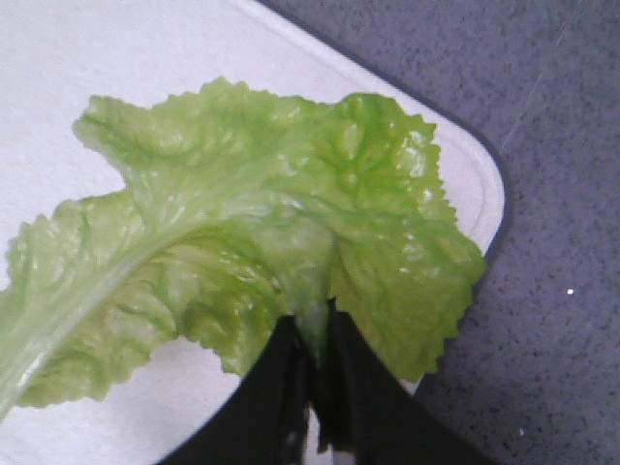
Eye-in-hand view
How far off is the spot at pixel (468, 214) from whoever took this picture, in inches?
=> 8.8
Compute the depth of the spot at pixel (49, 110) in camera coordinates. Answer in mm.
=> 213
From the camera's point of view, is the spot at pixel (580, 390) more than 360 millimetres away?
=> no
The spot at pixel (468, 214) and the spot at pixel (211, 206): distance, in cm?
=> 13.5
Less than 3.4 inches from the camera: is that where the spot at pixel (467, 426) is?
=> no
